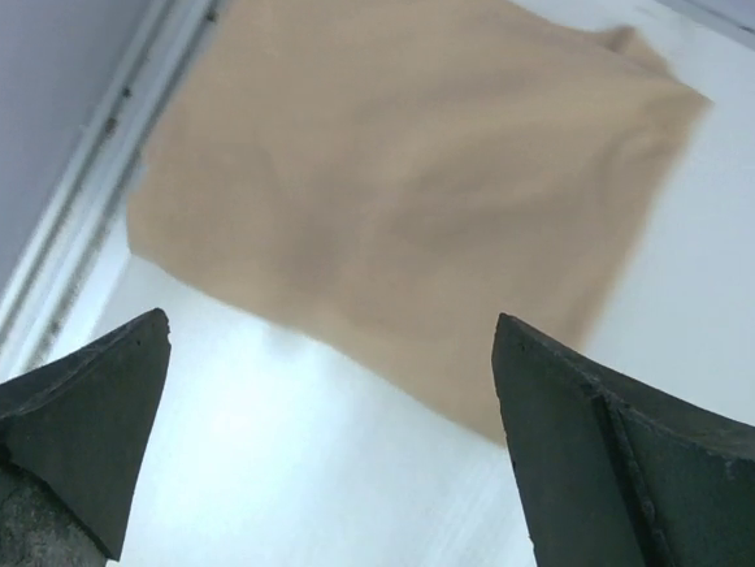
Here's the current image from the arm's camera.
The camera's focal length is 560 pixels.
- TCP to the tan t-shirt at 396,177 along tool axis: 6 inches.
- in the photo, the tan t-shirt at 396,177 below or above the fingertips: Above.
